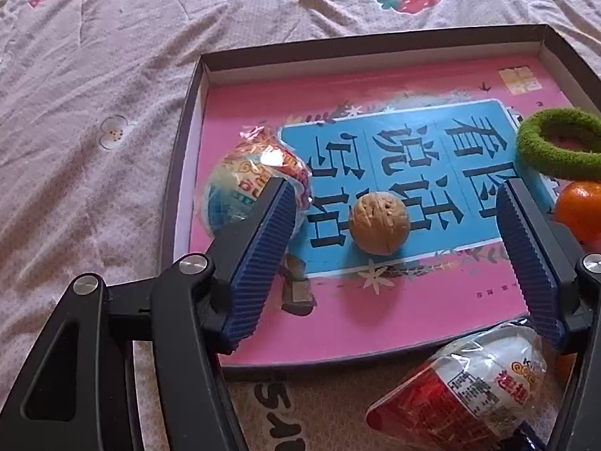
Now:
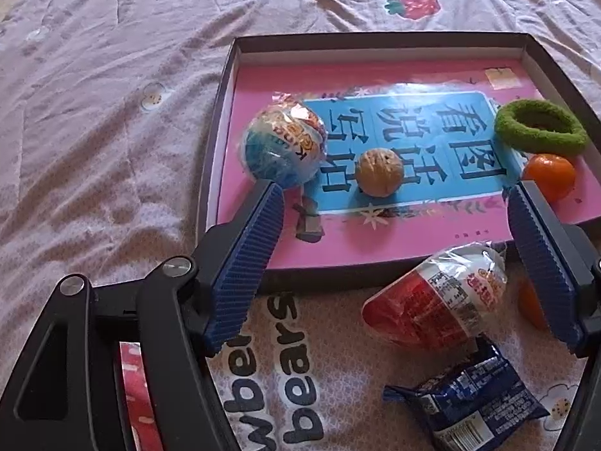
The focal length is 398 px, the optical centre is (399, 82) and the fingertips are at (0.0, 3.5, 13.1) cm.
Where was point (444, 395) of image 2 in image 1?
out of view
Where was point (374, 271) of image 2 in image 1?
[379, 358]
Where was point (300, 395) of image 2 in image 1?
out of view
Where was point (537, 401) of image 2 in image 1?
out of view
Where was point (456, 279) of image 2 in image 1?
[484, 381]
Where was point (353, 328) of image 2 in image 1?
[358, 420]
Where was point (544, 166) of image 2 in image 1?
[581, 198]
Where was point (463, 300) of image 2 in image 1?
[494, 406]
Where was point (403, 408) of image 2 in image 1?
out of view
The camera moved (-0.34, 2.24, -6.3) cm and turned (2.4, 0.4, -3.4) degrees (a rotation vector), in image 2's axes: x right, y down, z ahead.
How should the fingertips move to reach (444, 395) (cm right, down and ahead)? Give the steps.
Same point in image 1: out of view, so can't triangulate
Depth ≈ 14.4 cm
Right of the camera ≈ 2.1 cm
Down from the camera ≈ 14.7 cm
Offset = (right, down, depth) - fingertips = (2.1, 14.7, 14.4) - (0.0, 3.5, 13.1) = (2.1, 11.2, 1.3) cm
Would the fingertips close on that exact spot? no
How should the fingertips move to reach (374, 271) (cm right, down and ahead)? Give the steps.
Same point in image 1: (379, 358)
Lens distortion: too large to triangulate
Depth ≈ 19.9 cm
Right of the camera ≈ -1.4 cm
Down from the camera ≈ 10.3 cm
Offset = (right, down, depth) - fingertips = (-1.4, 10.3, 19.9) - (0.0, 3.5, 13.1) = (-1.4, 6.8, 6.8) cm
Would the fingertips close on that exact spot? no
